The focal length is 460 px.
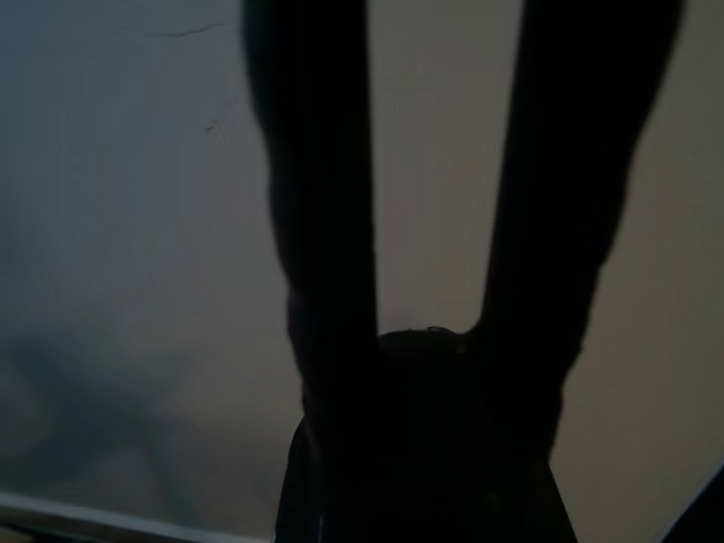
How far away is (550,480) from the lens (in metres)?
0.07
